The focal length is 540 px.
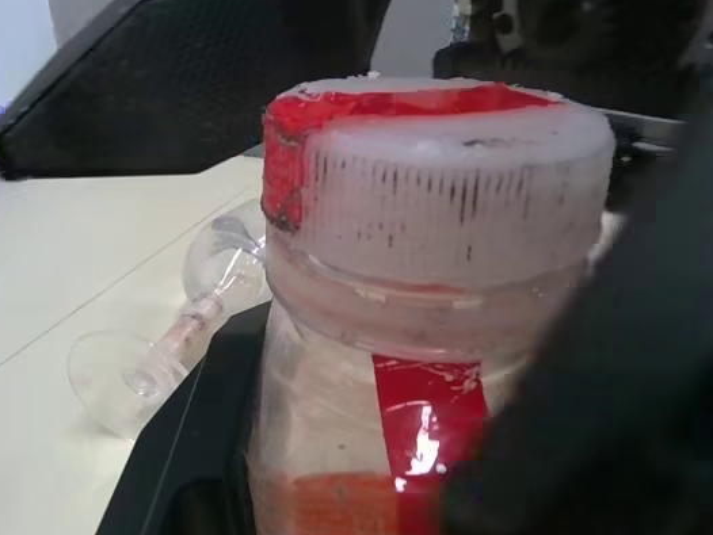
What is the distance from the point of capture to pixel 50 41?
0.725 metres

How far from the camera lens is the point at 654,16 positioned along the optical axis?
0.088 m

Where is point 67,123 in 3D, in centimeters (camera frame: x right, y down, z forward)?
(-3.5, -1.8, 6.4)

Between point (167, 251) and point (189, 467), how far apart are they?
38.7 centimetres

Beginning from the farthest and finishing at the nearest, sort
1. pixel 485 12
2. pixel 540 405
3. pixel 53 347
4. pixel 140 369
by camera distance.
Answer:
pixel 53 347 > pixel 140 369 > pixel 485 12 > pixel 540 405

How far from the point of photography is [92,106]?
2.59 inches

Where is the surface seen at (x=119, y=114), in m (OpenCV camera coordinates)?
(-0.030, -0.020, 0.068)

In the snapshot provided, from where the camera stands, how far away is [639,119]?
0.097m

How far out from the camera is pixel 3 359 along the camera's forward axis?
0.302 m

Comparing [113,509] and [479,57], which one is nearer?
[113,509]

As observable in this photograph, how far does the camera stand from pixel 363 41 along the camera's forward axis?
4.04 inches

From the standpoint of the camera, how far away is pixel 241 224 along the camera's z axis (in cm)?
30.5

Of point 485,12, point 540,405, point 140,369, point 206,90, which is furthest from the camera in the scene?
point 140,369

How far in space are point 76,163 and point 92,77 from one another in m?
0.011

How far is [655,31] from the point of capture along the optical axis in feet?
0.295

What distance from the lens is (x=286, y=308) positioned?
6.4cm

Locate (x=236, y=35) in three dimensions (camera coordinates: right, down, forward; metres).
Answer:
(-0.018, -0.034, 0.078)

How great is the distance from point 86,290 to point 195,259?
0.391 ft

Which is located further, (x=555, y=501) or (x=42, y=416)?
(x=42, y=416)

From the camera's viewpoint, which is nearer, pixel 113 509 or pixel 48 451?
pixel 113 509

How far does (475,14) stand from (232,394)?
8.5 centimetres

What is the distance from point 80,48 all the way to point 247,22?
25 millimetres

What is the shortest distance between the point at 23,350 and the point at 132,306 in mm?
67
